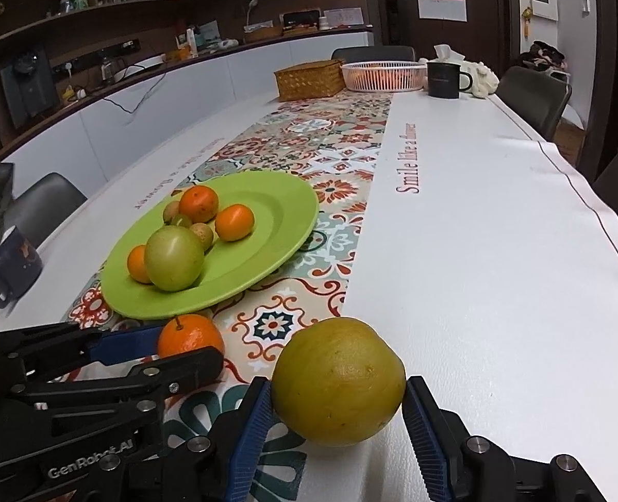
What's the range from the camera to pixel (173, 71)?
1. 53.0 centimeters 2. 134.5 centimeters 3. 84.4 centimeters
2
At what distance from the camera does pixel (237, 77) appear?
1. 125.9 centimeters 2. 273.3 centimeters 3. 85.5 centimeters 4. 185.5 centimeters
4
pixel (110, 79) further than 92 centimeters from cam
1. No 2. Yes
2
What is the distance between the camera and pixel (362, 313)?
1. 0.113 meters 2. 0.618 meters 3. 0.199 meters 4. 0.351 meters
3
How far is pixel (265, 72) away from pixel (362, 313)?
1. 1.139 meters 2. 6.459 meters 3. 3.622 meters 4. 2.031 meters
4
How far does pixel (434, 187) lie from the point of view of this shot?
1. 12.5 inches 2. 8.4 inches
1
